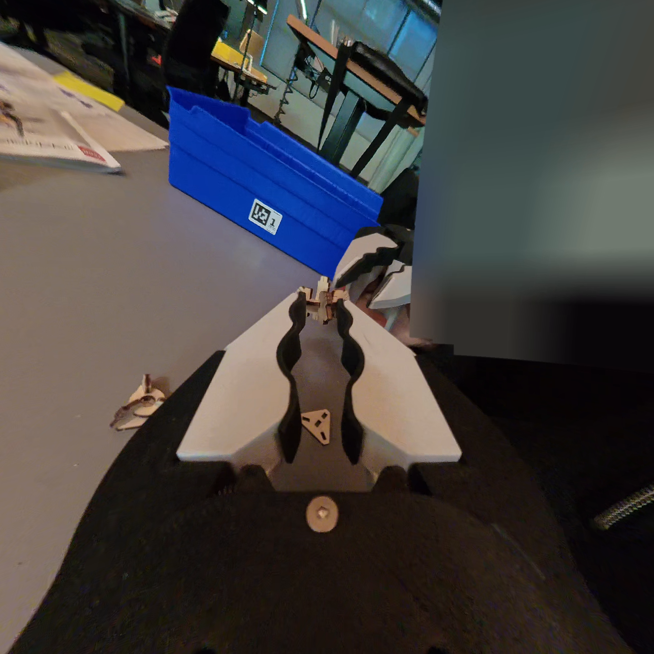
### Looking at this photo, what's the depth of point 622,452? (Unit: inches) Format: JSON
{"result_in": 6.3}

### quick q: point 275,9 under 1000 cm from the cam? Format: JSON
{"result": true}

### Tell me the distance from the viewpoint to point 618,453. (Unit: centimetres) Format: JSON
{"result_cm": 16.2}

